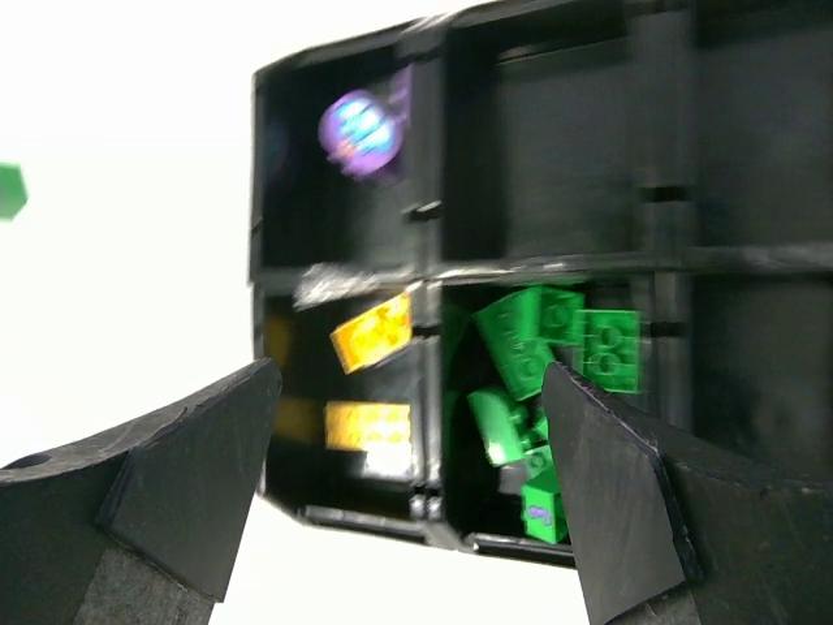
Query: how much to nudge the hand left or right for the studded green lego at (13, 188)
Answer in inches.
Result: Left by 11.6 inches.
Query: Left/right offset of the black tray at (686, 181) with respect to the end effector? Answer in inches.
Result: Right by 4.8 inches.
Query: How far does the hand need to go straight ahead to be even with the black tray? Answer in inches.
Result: 4.3 inches.
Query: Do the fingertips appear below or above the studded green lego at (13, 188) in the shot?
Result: Below.
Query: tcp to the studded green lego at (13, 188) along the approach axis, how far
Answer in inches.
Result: 8.5 inches.
